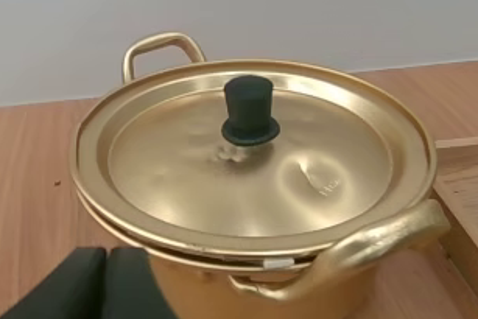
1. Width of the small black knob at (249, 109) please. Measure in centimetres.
2.1 centimetres.
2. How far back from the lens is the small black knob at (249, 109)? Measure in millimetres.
273 millimetres.
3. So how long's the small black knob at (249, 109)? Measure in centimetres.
3.2 centimetres.
